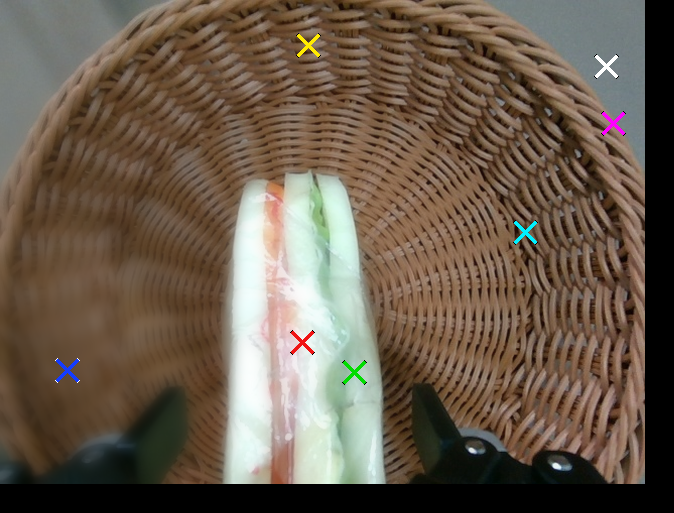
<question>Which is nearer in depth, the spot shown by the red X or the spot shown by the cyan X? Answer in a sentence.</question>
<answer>It looks like the spot shown by the red X is nearer.</answer>
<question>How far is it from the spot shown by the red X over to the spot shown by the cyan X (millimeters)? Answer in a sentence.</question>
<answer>That's roughly 128 mm.</answer>
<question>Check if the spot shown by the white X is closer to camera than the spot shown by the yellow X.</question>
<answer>no</answer>
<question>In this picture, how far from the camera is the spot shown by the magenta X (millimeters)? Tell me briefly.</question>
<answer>Depth: 151 mm.</answer>
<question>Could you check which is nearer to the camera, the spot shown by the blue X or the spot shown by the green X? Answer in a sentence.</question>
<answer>That would be the spot shown by the green X.</answer>
